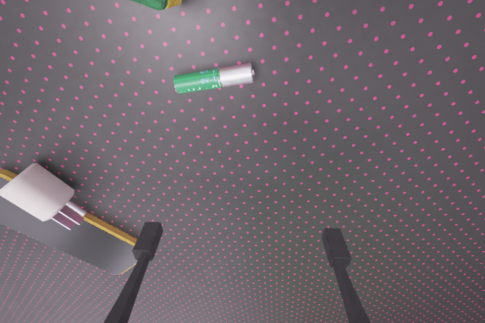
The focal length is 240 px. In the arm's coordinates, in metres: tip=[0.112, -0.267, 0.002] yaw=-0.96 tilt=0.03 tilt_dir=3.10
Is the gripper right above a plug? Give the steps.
Plug: at (43, 196)
Going straight down, the gripper lands at: (245, 166)
Offset right in the picture ≈ -0.146 m
Offset up in the picture ≈ -0.019 m
Picture right, in the arm's axes = (cos(yaw), sin(yaw)) = (cos(-0.96), sin(-0.96)) = (0.574, -0.819)
Picture up, in the arm's axes = (-sin(yaw), cos(yaw)) = (0.819, 0.574)
Move = offset right * picture right + offset up * picture up = -0.146 * (0.574, -0.819) + (-0.019) * (0.819, 0.574) = (-0.099, 0.109) m
Target = tip + move = (0.112, -0.267) + (-0.099, 0.109) = (0.013, -0.158) m
Length of the move = sqrt((-0.099)^2 + 0.109^2) = 0.147 m
Lined up (within 0.02 m)? 0.147 >= 0.02, so no
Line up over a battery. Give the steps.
Battery: at (214, 79)
Going straight down, the gripper lands at: (245, 166)
Offset right in the picture ≈ -0.019 m
Offset up in the picture ≈ 0.067 m
Picture right, in the arm's axes = (cos(yaw), sin(yaw)) = (cos(-0.96), sin(-0.96)) = (0.574, -0.819)
Picture up, in the arm's axes = (-sin(yaw), cos(yaw)) = (0.819, 0.574)
Move = offset right * picture right + offset up * picture up = -0.019 * (0.574, -0.819) + 0.067 * (0.819, 0.574) = (0.044, 0.054) m
Target = tip + move = (0.112, -0.267) + (0.044, 0.054) = (0.156, -0.213) m
Length of the move = sqrt(0.044^2 + 0.054^2) = 0.070 m
Already lined up (within 0.02 m)? 0.070 >= 0.02, so no
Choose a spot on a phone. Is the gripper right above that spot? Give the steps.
Phone: at (77, 242)
Going straight down, the gripper lands at: (245, 166)
Offset right in the picture ≈ -0.160 m
Offset up in the picture ≈ -0.097 m
Picture right, in the arm's axes = (cos(yaw), sin(yaw)) = (cos(-0.96), sin(-0.96)) = (0.574, -0.819)
Picture up, in the arm's axes = (-sin(yaw), cos(yaw)) = (0.819, 0.574)
Move = offset right * picture right + offset up * picture up = -0.160 * (0.574, -0.819) + (-0.097) * (0.819, 0.574) = (-0.171, 0.075) m
Target = tip + move = (0.112, -0.267) + (-0.171, 0.075) = (-0.059, -0.192) m
Length of the move = sqrt((-0.171)^2 + 0.075^2) = 0.187 m
Lined up (within 0.02 m)? 0.187 >= 0.02, so no
